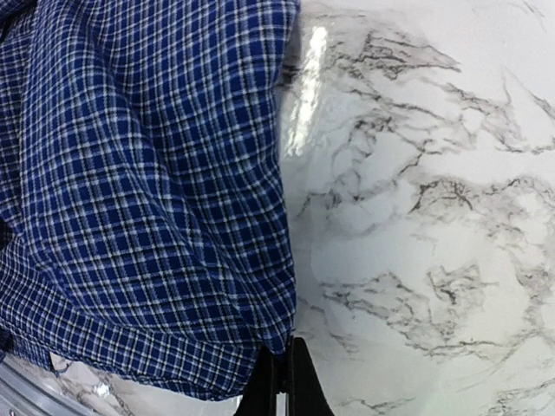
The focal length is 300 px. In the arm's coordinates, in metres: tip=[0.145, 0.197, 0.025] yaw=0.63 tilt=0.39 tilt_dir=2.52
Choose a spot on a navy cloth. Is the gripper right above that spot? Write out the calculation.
Navy cloth: pixel (147, 260)
Where the gripper would land: (278, 335)
Offset right in the picture ≈ -0.048 m
Offset up in the picture ≈ 0.031 m
Picture right, in the arm's axes = (cos(yaw), sin(yaw)) = (cos(0.63), sin(0.63)) = (0.808, 0.589)
Picture up, in the arm's axes = (-sin(yaw), cos(yaw)) = (-0.589, 0.808)
Move = offset right × picture right + offset up × picture up = -0.048 × (0.808, 0.589) + 0.031 × (-0.589, 0.808) = (-0.057, -0.003) m
Goal = tip + move = (0.145, 0.197) + (-0.057, -0.003) = (0.088, 0.194) m
Distance to move = √((-0.057)² + (-0.003)²) = 0.057 m
Lined up (within 0.02 m)? 0.057 ≥ 0.02, so no
